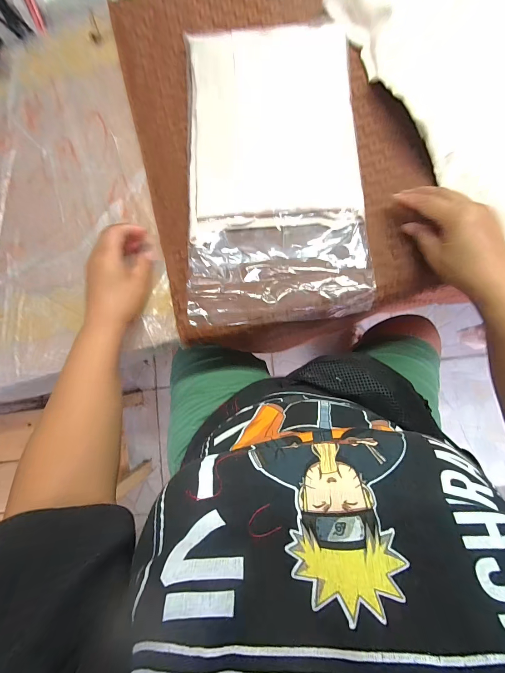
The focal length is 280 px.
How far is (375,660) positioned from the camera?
0.406 ft

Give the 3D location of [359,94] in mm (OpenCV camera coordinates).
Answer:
(136, -308, 360)

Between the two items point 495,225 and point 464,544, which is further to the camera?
point 495,225

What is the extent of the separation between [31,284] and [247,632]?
43.8 centimetres

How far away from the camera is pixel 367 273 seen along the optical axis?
0.336 m

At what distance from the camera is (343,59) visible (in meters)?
0.356

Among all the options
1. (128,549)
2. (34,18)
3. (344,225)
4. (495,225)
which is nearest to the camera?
(128,549)

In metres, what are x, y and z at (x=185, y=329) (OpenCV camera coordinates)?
(-0.083, -0.009, 0.350)

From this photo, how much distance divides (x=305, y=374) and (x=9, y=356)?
39.2 centimetres

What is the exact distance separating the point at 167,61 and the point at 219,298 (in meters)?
0.336

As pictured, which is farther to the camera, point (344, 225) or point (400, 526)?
point (344, 225)

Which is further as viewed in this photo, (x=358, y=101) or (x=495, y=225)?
(x=358, y=101)

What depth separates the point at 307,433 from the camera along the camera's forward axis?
249mm

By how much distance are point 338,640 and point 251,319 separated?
272 mm

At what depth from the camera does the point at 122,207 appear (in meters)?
0.381

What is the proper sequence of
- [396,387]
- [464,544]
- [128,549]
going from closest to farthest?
[464,544] → [128,549] → [396,387]

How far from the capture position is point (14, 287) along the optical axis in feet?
1.240

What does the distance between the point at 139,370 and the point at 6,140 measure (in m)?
0.742

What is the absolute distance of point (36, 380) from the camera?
0.376 metres

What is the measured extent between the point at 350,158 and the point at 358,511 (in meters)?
0.376

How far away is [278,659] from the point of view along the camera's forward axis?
0.129 meters

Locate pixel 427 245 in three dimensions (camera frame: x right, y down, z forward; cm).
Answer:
(18.6, -9.6, 29.9)

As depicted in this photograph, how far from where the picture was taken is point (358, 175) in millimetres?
346
